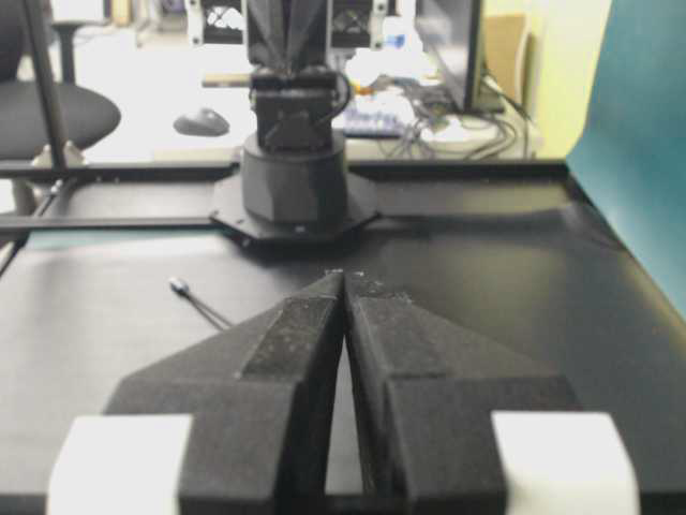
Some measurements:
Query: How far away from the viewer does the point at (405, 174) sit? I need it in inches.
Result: 33 in
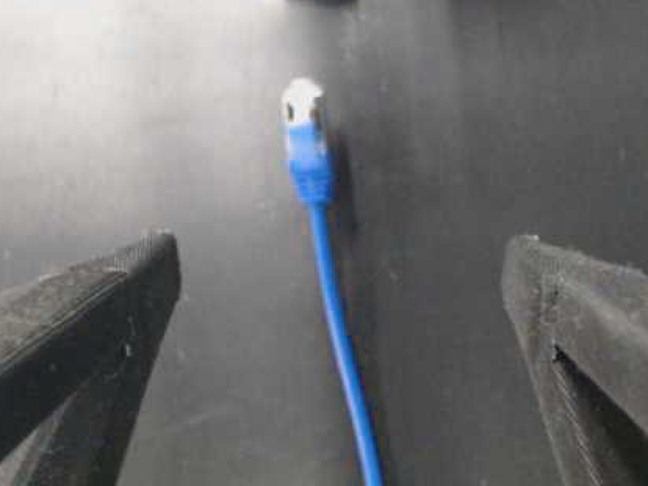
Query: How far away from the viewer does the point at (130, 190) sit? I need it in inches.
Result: 12 in
